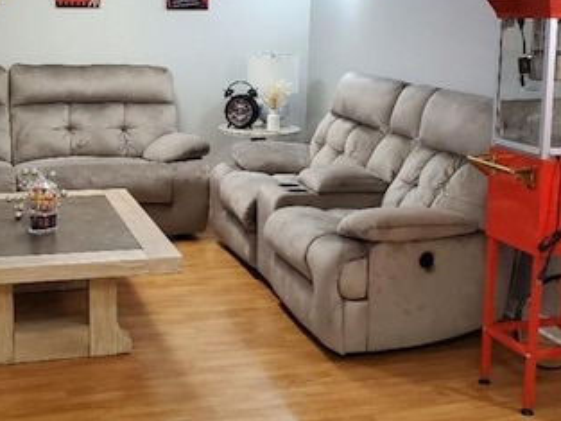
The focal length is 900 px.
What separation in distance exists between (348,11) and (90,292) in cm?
304

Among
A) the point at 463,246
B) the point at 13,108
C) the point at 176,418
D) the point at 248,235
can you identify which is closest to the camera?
the point at 176,418

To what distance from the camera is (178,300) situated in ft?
14.9

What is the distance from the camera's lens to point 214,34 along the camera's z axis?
6.42 m

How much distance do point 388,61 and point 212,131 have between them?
161 cm

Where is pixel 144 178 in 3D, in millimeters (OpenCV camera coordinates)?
(-832, -196, 5457)

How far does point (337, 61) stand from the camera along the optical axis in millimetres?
6193

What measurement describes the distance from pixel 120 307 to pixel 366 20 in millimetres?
2503

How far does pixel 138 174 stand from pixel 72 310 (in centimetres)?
144

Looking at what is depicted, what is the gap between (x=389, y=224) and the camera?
147 inches

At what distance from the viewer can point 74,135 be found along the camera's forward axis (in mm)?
5884

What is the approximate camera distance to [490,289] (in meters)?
3.68

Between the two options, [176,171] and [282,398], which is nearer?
[282,398]

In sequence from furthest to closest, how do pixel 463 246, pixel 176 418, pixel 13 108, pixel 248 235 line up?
pixel 13 108 > pixel 248 235 > pixel 463 246 > pixel 176 418

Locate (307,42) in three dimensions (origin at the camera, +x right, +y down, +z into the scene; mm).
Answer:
(196, -1246, 6669)

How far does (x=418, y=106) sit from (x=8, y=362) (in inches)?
94.0

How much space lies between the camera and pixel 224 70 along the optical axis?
6500mm

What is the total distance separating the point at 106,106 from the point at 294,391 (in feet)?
10.1

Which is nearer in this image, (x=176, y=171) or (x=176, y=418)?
(x=176, y=418)

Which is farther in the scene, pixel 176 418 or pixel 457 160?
pixel 457 160

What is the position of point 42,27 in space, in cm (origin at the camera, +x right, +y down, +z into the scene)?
(-163, -125, 600)

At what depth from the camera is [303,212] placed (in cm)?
434

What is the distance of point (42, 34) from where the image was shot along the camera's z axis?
237 inches
